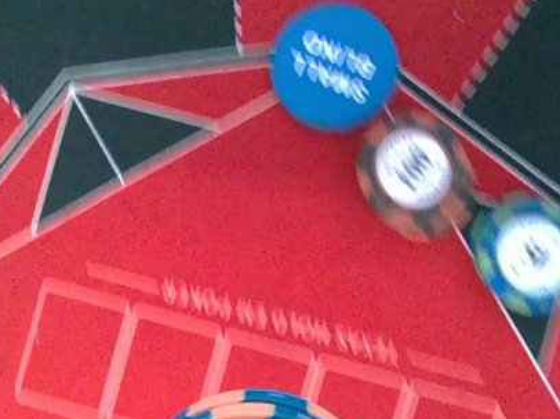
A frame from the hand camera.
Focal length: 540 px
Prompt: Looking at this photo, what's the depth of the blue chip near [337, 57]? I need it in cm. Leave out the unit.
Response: 20.5

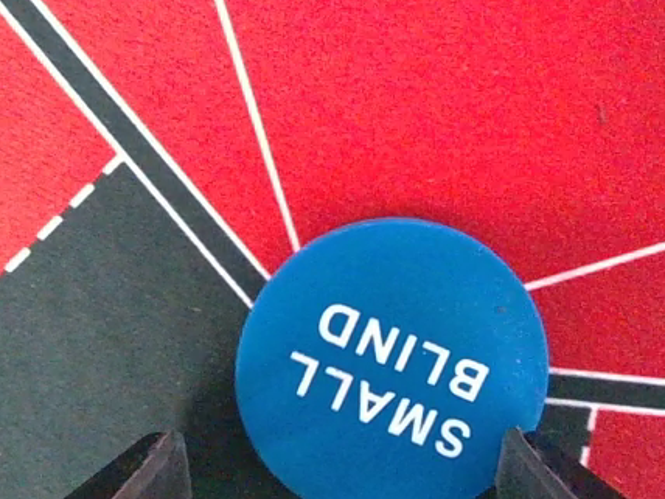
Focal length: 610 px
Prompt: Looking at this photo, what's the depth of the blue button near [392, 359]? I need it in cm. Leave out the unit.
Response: 9.3

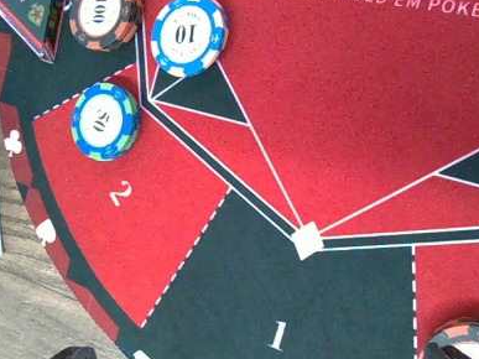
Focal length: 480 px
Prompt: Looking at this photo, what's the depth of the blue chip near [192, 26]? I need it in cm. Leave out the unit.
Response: 23.1

